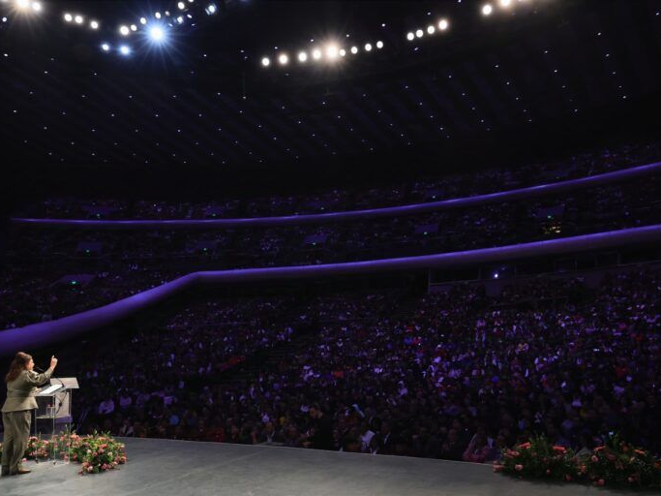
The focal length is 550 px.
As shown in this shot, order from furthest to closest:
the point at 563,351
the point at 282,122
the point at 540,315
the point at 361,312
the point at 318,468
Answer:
1. the point at 282,122
2. the point at 361,312
3. the point at 540,315
4. the point at 563,351
5. the point at 318,468

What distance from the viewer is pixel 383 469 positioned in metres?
6.16

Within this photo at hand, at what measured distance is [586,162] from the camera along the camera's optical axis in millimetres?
28906

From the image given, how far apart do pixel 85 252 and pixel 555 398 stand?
2928 cm

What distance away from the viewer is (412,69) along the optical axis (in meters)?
18.4

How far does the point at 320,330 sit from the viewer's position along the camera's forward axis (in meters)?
23.1

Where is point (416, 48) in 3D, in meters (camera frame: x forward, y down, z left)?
(17.82, -6.46, -2.79)

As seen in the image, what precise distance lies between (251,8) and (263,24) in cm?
64

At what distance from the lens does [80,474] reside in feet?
20.0

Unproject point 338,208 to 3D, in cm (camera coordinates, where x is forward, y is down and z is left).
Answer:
(3381, -243, -47)

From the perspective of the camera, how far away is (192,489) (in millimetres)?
5388

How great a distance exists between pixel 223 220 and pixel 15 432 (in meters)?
28.7

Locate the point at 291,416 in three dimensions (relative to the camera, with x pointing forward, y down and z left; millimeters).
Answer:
(12238, 3767, 871)

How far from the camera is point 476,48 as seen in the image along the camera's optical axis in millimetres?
16857

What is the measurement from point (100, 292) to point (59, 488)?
77.8 feet

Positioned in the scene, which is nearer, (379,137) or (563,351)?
(563,351)

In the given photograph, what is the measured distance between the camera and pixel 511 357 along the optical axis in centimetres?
1393

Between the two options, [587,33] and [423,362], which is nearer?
[423,362]

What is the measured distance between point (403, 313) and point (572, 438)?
46.5 ft

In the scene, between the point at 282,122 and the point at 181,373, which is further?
the point at 282,122

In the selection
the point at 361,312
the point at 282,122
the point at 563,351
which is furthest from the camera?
the point at 282,122

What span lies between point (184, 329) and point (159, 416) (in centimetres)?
1121

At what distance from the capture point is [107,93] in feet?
80.8
